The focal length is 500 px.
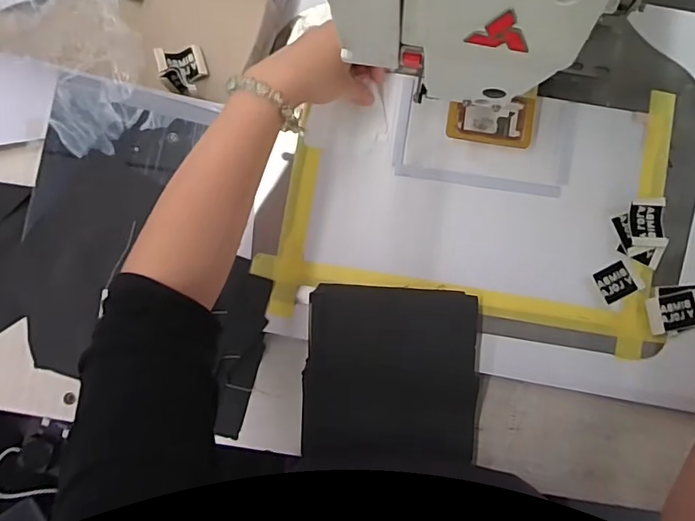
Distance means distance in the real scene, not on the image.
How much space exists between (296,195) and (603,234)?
0.989ft

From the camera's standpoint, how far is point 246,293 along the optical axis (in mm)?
483

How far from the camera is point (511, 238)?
1.571 ft

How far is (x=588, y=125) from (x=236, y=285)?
380 mm

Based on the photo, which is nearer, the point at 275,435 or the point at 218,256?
the point at 218,256

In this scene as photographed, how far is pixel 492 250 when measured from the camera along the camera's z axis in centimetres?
48.0

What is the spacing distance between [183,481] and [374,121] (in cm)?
34.7

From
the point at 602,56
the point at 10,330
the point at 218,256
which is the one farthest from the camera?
the point at 10,330

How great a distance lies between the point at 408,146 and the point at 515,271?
0.163 metres

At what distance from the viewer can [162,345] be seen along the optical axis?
33.6cm

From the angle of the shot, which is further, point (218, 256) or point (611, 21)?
point (611, 21)

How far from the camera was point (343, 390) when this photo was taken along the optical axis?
1.560 feet

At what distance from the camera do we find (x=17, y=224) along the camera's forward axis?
1.698 feet

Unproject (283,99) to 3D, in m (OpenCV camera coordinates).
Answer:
(-0.047, -0.121, 0.379)

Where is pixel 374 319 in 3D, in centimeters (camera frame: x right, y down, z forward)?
(2.7, 5.7, 48.0)

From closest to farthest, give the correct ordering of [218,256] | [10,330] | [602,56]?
[218,256]
[602,56]
[10,330]

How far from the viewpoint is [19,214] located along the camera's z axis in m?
0.518

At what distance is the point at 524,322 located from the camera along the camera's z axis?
1.538ft

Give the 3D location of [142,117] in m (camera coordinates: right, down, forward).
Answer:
(-0.220, -0.155, 0.559)

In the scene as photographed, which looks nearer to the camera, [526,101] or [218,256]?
[218,256]

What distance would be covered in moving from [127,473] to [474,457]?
0.312 meters

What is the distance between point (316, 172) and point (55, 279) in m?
0.264

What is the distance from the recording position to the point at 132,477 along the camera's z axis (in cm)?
30.8
